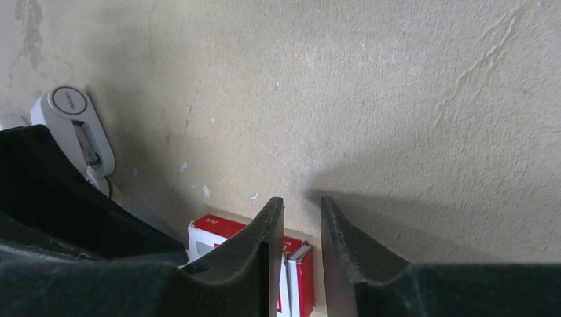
Of the white stapler at pixel (x=76, y=128) and the staples at pixel (x=300, y=277), the one sitting further away is the white stapler.
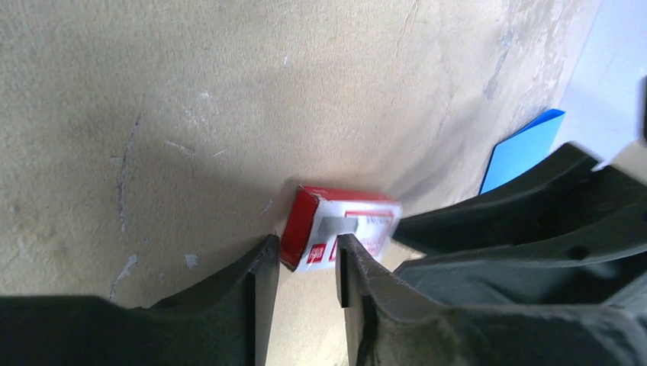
Of the surface at (x=623, y=142) and the surface at (x=213, y=302), the one sitting further away is the surface at (x=623, y=142).
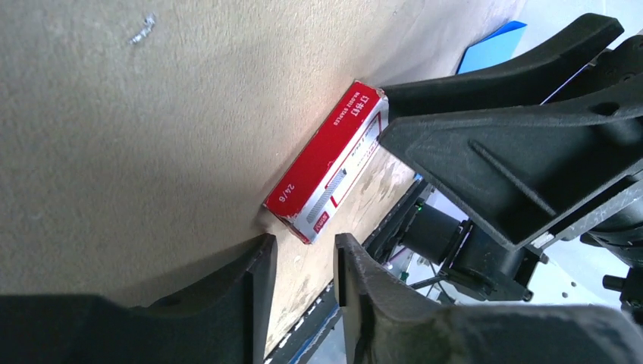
Of the staples at pixel (x=327, y=177) and the surface at (x=239, y=283), the one sitting further away is the staples at pixel (x=327, y=177).
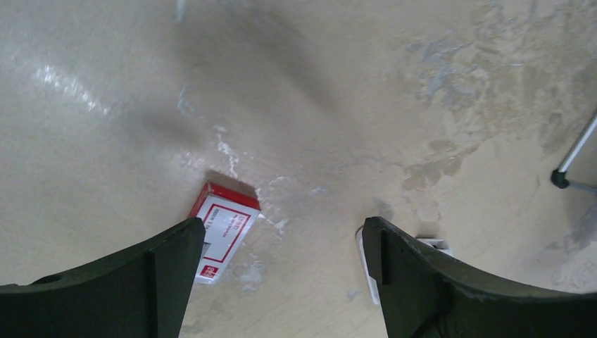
Of the surface at (x=382, y=222) and the box at pixel (x=224, y=229), the one sitting further away is the box at pixel (x=224, y=229).
